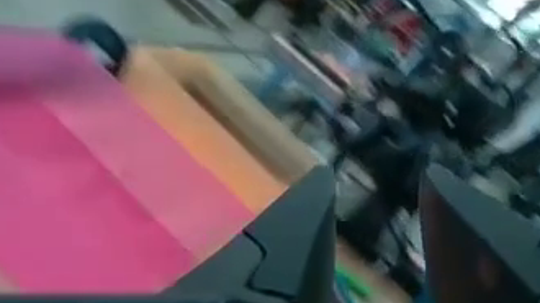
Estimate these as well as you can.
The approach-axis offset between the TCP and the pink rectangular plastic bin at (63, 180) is 11.6 inches.
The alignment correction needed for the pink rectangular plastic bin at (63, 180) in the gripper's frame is 9.5 inches to the left and 6.2 inches down.
